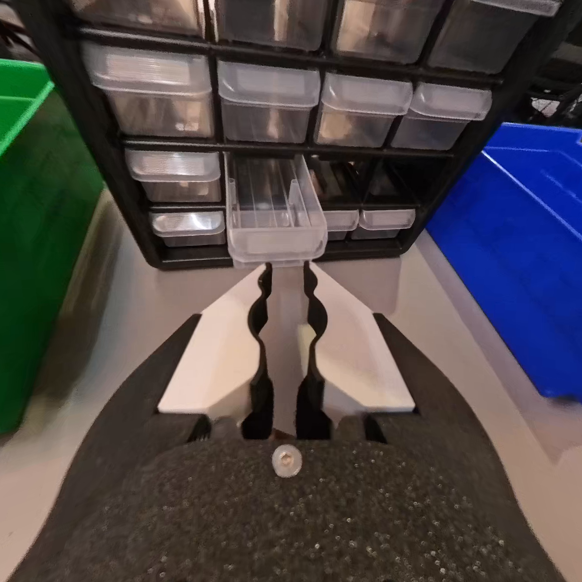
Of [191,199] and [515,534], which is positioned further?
[191,199]

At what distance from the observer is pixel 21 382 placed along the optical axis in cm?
15.2

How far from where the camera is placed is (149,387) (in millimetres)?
68

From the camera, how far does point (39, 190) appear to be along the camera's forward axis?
0.17m

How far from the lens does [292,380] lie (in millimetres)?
189

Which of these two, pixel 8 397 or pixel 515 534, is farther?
pixel 8 397

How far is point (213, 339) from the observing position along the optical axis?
83 mm

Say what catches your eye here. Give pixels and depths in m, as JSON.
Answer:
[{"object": "blue bin", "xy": [510, 252], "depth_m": 0.216}, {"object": "green bin", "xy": [38, 220], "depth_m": 0.170}]

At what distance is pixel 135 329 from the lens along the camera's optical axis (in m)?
0.20

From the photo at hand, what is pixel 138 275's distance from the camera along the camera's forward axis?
22.3 centimetres

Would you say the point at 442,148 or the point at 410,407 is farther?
the point at 442,148

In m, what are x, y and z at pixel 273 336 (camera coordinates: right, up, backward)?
(-0.015, -0.038, -0.207)

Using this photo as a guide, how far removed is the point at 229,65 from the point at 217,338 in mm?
139

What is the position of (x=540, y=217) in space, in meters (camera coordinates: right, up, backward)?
(0.194, 0.057, -0.190)

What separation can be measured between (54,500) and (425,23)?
0.33m

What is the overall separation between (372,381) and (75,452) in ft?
0.61

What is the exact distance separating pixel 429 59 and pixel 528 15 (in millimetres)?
50

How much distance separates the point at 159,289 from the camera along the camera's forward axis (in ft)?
0.72
